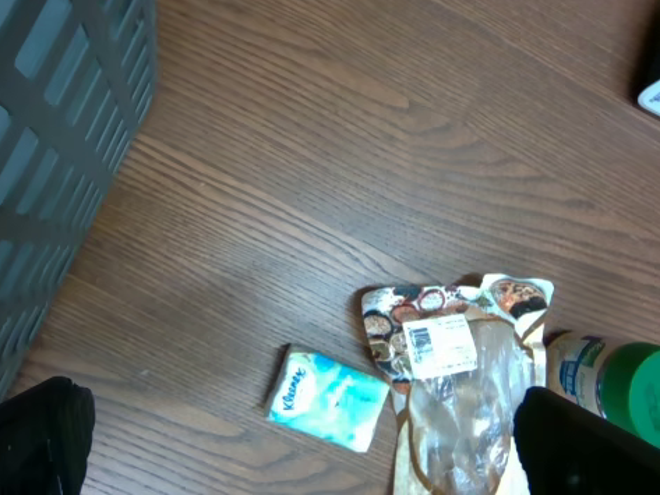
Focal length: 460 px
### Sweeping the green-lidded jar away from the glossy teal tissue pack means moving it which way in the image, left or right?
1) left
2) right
2)

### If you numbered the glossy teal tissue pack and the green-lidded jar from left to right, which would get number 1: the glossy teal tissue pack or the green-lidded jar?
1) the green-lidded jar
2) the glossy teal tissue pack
2)

